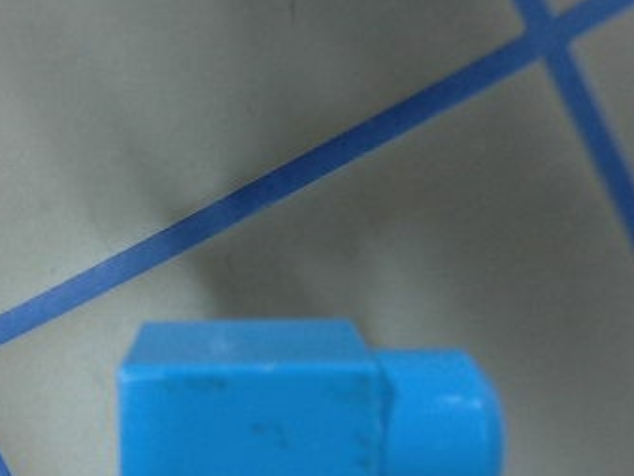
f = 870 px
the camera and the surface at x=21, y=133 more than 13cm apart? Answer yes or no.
yes
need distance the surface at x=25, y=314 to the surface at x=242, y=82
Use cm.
11.1cm
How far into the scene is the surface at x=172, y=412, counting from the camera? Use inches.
4.9in
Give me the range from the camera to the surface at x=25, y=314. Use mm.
302mm
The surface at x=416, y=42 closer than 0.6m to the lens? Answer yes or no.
yes
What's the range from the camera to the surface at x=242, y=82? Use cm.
29.6cm
